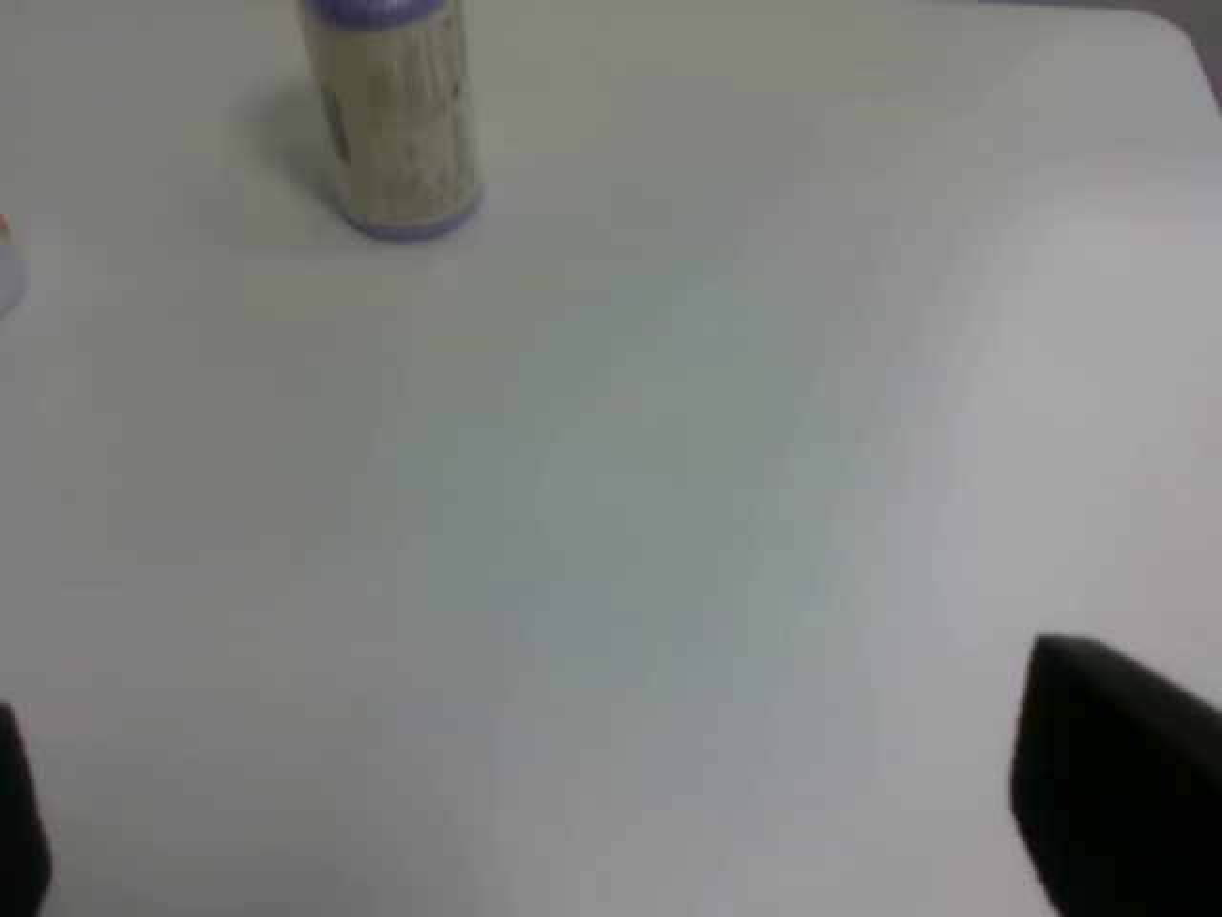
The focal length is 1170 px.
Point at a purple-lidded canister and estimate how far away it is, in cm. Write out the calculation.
Location: (392, 115)
Endpoints: (326, 124), (472, 108)
Size in pixels = sqrt((472 - 326)**2 + (124 - 108)**2) = 147 px
Physical size ~ 6.0 cm
Depth = focal length * physical size / size in pixels = 1170 * 6.0 / 147 = 47.8 cm
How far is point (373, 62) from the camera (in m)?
0.45
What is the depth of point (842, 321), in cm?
49.2
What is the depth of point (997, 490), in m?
0.44
